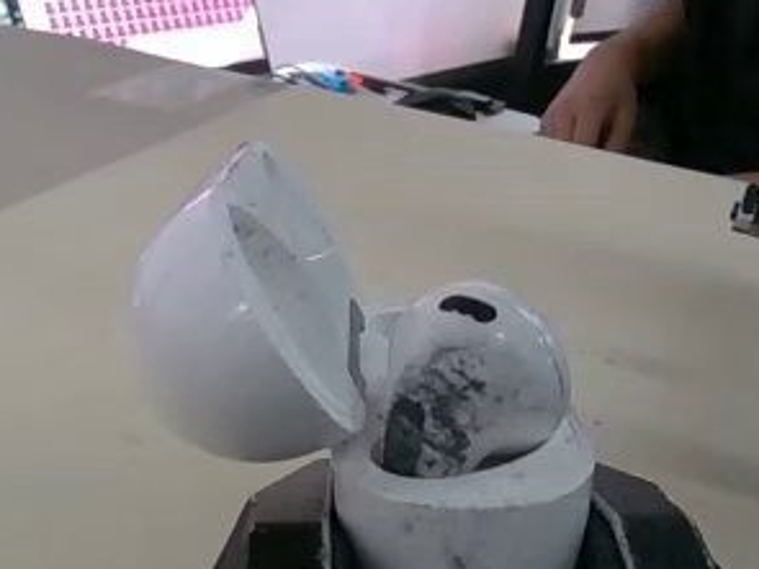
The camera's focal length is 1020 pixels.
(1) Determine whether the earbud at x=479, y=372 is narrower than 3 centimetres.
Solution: yes
